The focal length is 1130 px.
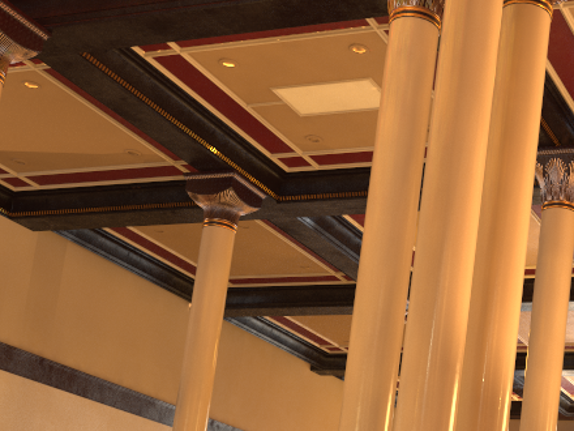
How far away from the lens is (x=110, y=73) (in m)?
11.4

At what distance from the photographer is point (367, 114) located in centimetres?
1188

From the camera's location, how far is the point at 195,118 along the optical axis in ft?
40.7

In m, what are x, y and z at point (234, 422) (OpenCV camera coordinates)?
(-0.90, 3.47, 19.57)

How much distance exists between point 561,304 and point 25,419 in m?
7.99

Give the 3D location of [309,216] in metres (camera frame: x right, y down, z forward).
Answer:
(0.27, 0.01, 13.95)

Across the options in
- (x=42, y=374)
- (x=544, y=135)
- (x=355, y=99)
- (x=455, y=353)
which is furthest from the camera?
(x=42, y=374)

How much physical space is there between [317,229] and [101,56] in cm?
401

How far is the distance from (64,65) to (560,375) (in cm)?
532

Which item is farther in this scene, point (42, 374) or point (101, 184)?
point (42, 374)

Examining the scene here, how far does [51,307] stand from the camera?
16.3 meters

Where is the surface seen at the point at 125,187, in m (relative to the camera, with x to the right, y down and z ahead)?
(-1.90, -0.28, 14.79)

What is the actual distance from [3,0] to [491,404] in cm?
561

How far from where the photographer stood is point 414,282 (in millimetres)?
6568

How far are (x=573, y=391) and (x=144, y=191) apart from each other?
10.7 m

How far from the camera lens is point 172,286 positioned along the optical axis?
707 inches

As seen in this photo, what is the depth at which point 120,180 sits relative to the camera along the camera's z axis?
14.7 m

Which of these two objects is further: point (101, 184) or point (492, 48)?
point (101, 184)

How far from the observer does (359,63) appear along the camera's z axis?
10944 mm

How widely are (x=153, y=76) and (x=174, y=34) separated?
1.43 meters

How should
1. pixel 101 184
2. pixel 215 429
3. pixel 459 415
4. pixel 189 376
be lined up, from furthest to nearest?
pixel 215 429 → pixel 101 184 → pixel 189 376 → pixel 459 415

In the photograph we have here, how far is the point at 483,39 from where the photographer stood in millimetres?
6973

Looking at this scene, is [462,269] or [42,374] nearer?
[462,269]
